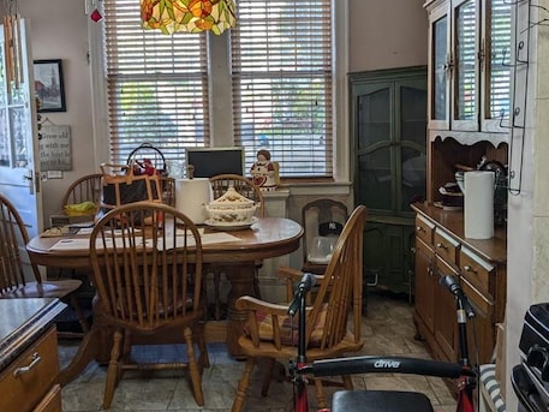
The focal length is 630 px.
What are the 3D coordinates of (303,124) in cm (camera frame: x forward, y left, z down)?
(495, -23, -64)

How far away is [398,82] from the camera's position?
432 cm

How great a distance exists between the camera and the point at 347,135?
488 centimetres

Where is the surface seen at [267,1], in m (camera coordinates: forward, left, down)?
(4.79, 0.06, -1.57)

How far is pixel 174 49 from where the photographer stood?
488 centimetres

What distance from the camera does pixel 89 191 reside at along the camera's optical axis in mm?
4833

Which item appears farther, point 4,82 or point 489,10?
point 4,82

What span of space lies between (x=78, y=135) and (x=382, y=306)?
8.68ft

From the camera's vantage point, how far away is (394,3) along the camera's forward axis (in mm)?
4714

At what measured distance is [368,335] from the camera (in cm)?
397

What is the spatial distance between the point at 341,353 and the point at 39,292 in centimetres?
178

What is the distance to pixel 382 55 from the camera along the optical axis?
4.78 metres

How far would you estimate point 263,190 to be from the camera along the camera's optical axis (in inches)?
181

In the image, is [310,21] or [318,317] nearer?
[318,317]

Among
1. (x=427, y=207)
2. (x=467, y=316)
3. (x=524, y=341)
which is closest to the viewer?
(x=524, y=341)

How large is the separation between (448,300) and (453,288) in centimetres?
122

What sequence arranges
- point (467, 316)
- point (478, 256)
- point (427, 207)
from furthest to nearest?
point (427, 207) > point (478, 256) > point (467, 316)

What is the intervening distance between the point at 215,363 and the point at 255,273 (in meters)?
0.56

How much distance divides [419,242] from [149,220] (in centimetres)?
154

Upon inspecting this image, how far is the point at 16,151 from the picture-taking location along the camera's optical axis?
4.44 metres

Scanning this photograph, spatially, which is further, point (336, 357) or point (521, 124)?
point (336, 357)

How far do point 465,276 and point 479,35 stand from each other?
1118 mm

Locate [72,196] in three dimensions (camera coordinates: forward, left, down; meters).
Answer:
(4.78, 1.54, -0.07)
